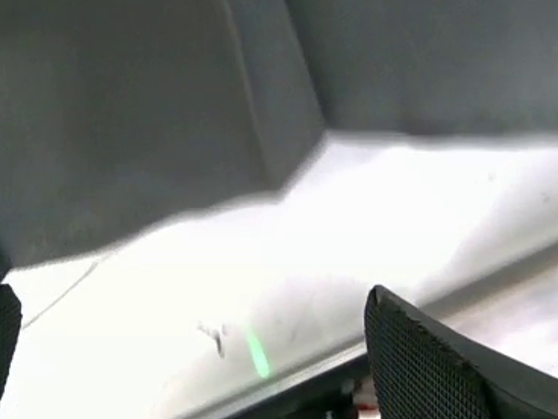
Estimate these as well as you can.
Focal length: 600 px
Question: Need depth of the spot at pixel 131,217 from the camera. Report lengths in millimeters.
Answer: 147

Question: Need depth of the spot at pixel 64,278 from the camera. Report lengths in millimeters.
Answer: 179

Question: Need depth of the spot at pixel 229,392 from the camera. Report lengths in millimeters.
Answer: 315

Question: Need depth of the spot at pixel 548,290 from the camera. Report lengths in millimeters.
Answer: 296

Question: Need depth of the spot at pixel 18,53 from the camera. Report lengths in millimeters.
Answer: 107

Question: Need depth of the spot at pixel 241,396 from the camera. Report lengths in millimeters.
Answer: 326

